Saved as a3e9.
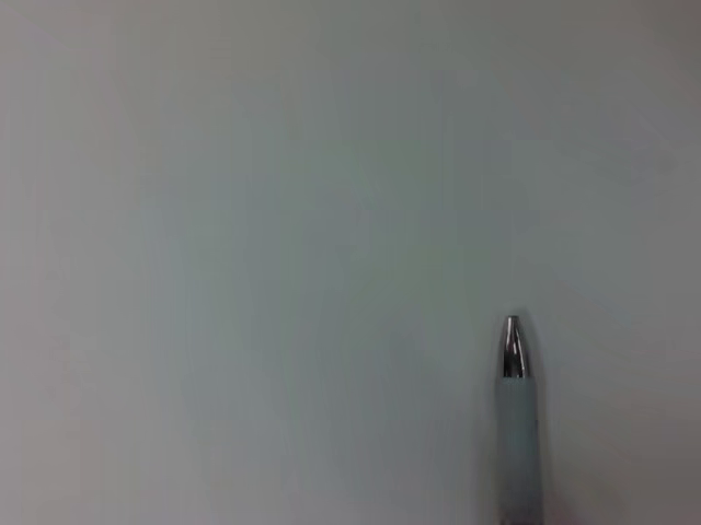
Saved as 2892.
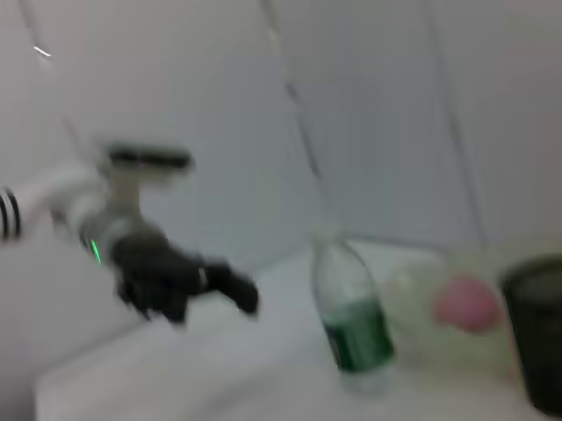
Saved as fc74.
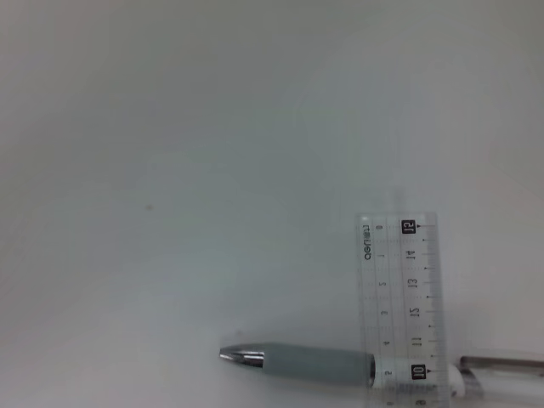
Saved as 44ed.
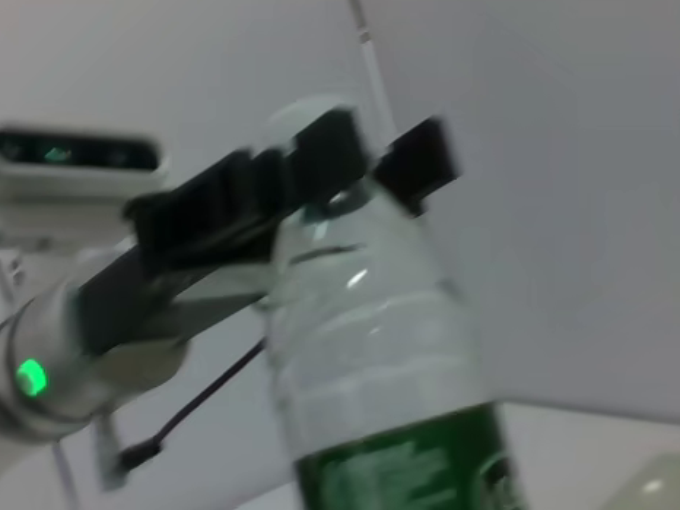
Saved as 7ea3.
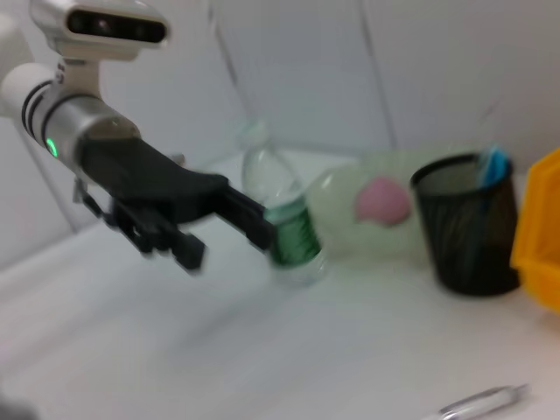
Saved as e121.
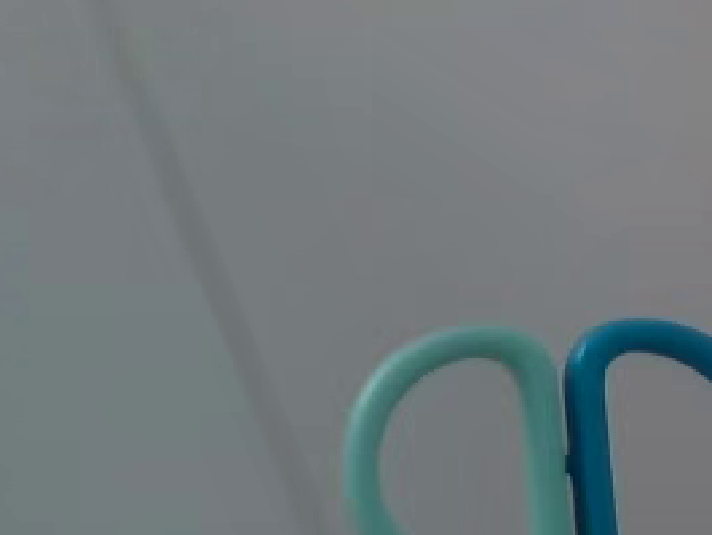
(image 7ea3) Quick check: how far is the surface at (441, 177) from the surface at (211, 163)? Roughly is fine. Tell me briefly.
I'd say 680 millimetres.
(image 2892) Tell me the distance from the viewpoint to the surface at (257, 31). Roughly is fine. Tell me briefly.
That's 1010 millimetres.
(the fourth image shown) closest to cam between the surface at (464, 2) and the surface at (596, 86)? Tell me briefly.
It's the surface at (596, 86).
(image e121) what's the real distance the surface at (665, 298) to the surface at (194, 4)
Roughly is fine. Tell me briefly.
Roughly 180 millimetres in a straight line.
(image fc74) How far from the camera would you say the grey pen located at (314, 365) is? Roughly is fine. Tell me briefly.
It's about 186 millimetres away.
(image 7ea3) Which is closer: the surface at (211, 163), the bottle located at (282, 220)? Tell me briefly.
The bottle located at (282, 220), it seems.
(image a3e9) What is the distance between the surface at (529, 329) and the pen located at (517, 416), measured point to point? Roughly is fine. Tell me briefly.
About 24 millimetres.
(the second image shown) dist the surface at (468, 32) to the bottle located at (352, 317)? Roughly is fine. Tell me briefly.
Around 380 millimetres, point to point.
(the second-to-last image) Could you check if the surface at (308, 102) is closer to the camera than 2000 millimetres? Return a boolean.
true
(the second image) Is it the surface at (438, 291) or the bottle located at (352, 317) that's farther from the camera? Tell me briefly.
The surface at (438, 291), I'd say.
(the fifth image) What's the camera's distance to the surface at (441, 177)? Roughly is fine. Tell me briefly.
473 millimetres or so.
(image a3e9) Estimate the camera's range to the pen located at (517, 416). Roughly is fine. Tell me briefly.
Its depth is about 177 millimetres.
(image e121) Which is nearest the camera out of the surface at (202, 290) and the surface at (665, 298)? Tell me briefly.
Going with the surface at (665, 298).
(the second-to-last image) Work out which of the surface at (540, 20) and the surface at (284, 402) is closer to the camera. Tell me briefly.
The surface at (284, 402) is nearer.
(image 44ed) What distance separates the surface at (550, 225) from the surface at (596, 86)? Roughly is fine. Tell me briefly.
141 millimetres or so.
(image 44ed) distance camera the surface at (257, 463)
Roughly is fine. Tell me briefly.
833 millimetres.
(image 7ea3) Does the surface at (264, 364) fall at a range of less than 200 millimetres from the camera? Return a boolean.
false
